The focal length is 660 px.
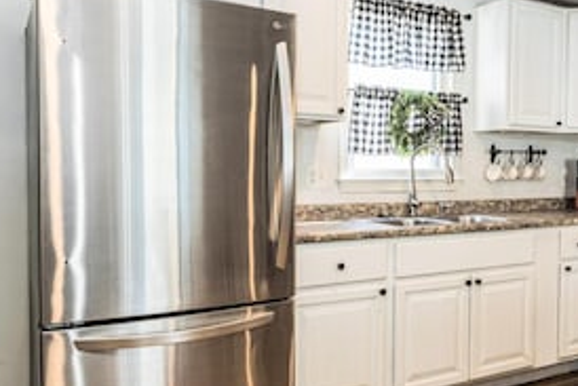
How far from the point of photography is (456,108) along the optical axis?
387cm

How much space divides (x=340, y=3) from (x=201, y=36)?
41.2 inches

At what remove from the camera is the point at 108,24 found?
7.33ft

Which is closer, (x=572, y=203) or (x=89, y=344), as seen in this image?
(x=89, y=344)

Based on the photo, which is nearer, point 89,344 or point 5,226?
point 89,344

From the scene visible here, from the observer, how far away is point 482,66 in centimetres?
386

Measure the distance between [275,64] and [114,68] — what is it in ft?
1.85

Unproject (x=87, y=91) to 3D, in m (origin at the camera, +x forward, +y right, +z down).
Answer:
(2.23, -0.63, -0.33)

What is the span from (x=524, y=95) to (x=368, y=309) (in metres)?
1.68

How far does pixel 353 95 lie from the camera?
3591mm

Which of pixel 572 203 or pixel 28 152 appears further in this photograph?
pixel 572 203

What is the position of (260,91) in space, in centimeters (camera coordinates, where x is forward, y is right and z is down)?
(246, -10, -38)

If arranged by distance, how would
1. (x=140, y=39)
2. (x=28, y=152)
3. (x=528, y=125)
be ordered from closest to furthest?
1. (x=140, y=39)
2. (x=28, y=152)
3. (x=528, y=125)

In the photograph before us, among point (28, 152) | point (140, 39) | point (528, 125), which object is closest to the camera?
point (140, 39)

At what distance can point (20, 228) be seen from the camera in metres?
2.95

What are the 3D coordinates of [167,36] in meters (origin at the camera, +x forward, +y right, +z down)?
(2.30, -0.40, -0.54)

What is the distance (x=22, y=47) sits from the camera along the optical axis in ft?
9.45

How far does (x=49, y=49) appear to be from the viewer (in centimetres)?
220

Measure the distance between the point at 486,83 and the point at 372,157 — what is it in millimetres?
871

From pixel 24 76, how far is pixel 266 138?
1.08m

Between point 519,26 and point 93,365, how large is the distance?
9.40 ft

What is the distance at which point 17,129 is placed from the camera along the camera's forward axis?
2914mm

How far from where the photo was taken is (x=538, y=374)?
364 cm
